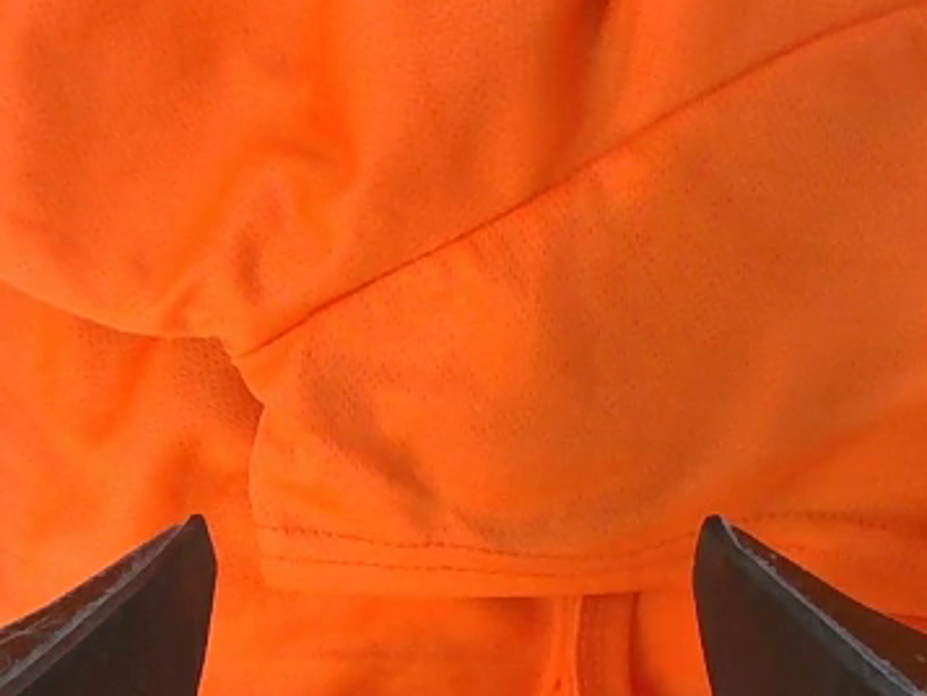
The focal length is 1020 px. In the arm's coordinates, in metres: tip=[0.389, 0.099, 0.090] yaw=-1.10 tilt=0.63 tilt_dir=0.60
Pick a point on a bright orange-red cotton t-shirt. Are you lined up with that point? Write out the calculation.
Bright orange-red cotton t-shirt: pixel (419, 188)
Spot straight below the gripper: (475, 453)
Offset right in the image ≈ -0.009 m
Offset up in the image ≈ 0.052 m
Image right, in the arm's axes = (cos(yaw), sin(yaw)) = (cos(-1.10), sin(-1.10)) = (0.454, -0.891)
Image up, in the arm's axes = (-sin(yaw), cos(yaw)) = (0.891, 0.454)
Move = offset right * image right + offset up * image up = -0.009 * (0.454, -0.891) + 0.052 * (0.891, 0.454) = (0.042, 0.032) m
Target = tip + move = (0.389, 0.099) + (0.042, 0.032) = (0.431, 0.131) m
Length of the move = sqrt(0.042^2 + 0.032^2) = 0.053 m
Lined up (within 0.02 m)? 0.053 >= 0.02, so no
